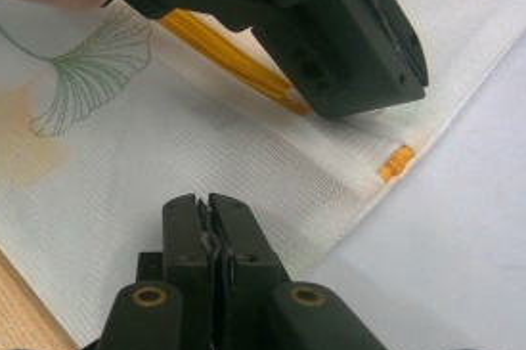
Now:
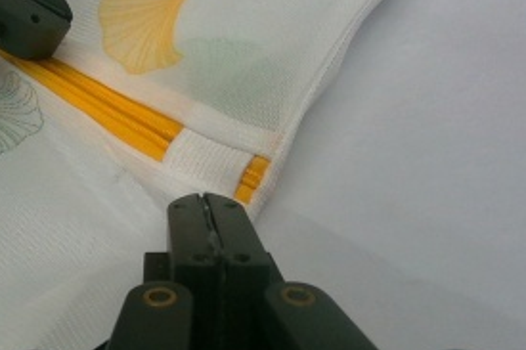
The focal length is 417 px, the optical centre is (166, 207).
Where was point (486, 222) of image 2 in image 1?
out of view
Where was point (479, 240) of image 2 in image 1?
out of view
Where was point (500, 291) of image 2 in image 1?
out of view
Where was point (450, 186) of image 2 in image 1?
out of view
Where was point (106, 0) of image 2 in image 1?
out of view
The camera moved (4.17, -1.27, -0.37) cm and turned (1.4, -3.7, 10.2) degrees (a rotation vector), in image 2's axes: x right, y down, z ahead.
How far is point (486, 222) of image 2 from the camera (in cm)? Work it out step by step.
In image 1: out of view, so can't triangulate
Depth by eye ≈ 9.5 cm
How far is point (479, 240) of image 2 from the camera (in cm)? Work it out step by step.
In image 1: out of view, so can't triangulate
Depth by eye ≈ 9.4 cm
